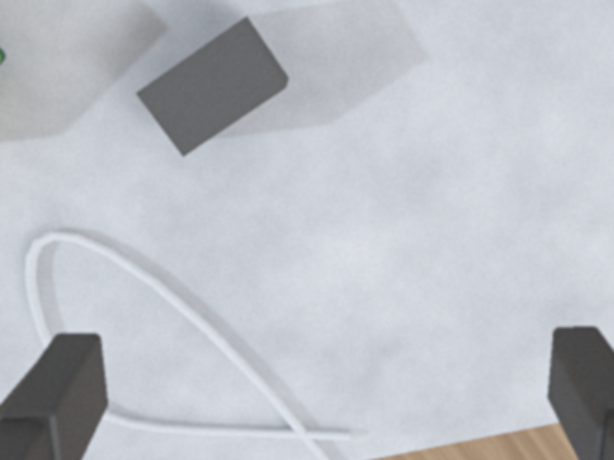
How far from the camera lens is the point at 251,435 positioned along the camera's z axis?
15.87 inches

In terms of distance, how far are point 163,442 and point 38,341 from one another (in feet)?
0.267

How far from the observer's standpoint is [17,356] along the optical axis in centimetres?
39.6

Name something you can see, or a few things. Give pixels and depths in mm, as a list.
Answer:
- block (214,86): 321 mm

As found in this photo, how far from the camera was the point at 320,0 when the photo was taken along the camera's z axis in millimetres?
339

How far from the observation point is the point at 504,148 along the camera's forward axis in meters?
0.358

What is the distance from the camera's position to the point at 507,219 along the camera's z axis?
14.54 inches

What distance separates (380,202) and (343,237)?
0.025 metres

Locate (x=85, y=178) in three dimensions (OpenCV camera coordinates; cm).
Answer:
(-10.2, -2.4, 36.6)

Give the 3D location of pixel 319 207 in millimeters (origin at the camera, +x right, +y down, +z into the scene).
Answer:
(6, -11, 369)

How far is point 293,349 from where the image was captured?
393 mm

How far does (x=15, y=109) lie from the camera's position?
1.169 feet

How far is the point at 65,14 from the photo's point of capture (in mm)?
343
